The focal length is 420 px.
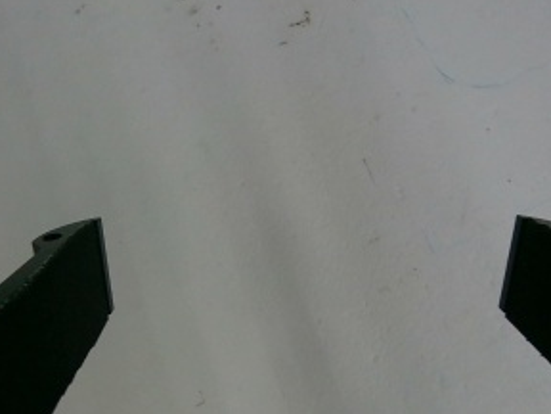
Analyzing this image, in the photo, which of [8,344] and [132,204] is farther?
[132,204]

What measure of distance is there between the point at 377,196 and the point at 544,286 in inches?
6.08

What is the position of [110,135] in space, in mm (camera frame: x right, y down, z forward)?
(-95, -41, 235)

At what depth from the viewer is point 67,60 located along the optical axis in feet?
0.784

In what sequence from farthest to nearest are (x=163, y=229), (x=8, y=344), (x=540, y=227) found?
1. (x=163, y=229)
2. (x=540, y=227)
3. (x=8, y=344)

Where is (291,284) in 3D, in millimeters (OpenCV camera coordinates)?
(9, 43, 232)

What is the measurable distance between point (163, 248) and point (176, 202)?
1.05 inches

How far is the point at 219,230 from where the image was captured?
0.763 ft

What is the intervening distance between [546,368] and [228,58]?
251 mm

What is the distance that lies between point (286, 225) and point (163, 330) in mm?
89

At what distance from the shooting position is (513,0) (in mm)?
258

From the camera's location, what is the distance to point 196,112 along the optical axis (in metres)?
0.239

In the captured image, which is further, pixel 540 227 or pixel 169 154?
pixel 169 154

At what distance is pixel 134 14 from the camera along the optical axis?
0.244m

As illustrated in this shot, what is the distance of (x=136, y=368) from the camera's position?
222mm

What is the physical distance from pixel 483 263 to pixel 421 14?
5.97 inches

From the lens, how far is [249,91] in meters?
0.242

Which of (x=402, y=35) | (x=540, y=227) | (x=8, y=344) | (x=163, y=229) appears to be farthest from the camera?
(x=402, y=35)

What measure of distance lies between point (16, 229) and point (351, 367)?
7.91 inches

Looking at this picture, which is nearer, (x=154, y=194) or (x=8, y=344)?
(x=8, y=344)

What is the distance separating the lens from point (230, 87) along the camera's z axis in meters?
0.242

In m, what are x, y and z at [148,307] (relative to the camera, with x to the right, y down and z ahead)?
(-0.070, 0.055, 0.226)

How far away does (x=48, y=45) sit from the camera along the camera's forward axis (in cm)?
23.9
